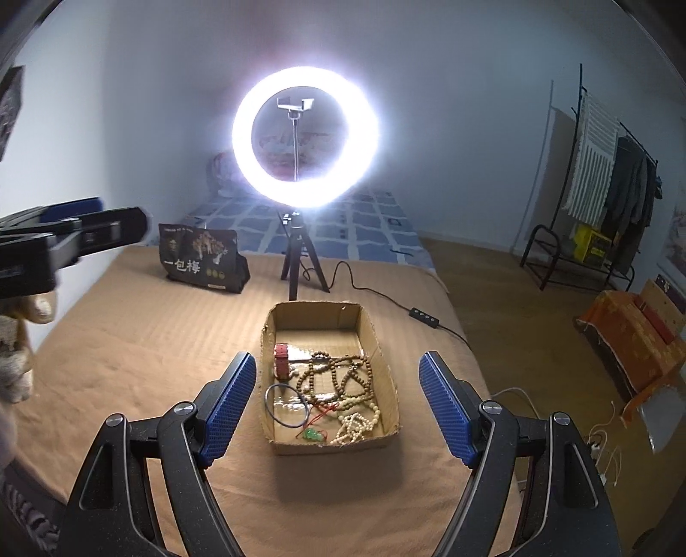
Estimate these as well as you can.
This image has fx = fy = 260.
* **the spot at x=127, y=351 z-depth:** 37.8 cm
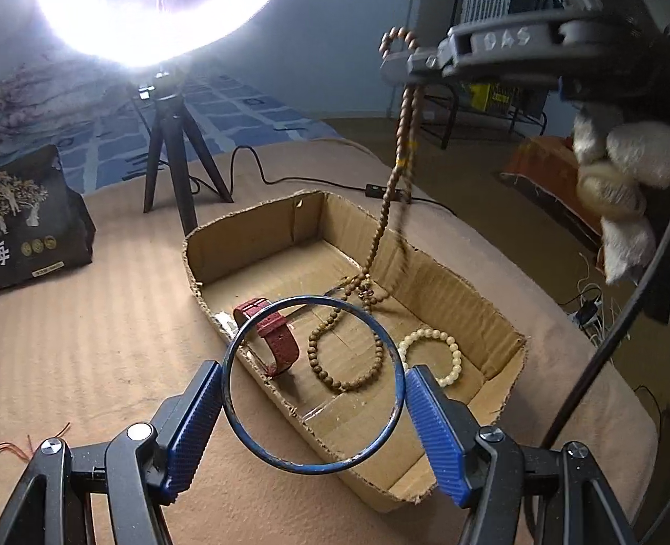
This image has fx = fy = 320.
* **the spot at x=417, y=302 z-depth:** 30.0 cm
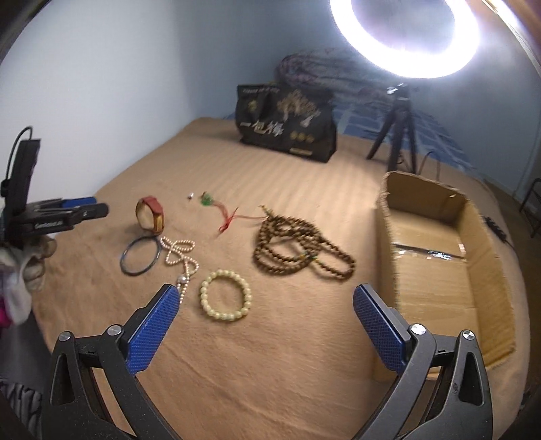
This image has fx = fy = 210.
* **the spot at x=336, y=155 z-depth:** 42.2 cm
